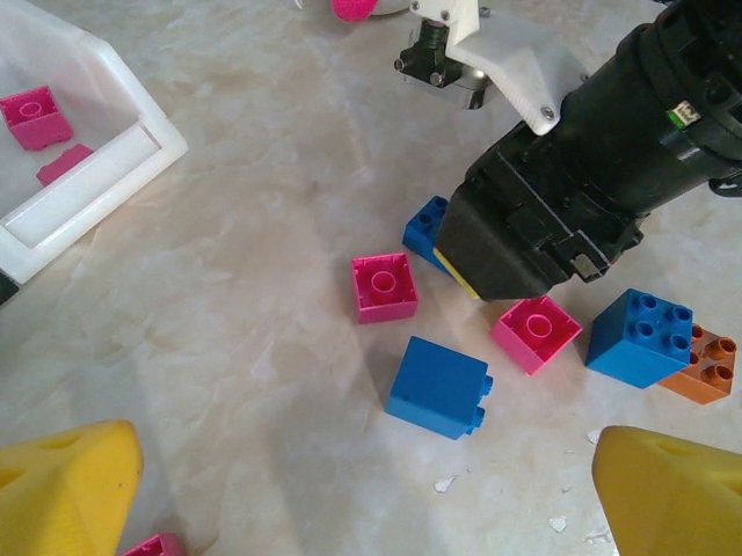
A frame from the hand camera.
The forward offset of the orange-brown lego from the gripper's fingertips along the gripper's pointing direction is 11.2 centimetres.
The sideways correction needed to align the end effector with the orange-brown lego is 16.8 centimetres right.
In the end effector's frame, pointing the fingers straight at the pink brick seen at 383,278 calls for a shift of 0.9 centimetres right and 3.5 centimetres down.
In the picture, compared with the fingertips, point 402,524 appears lower.
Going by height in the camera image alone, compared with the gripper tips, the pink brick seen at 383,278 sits higher.
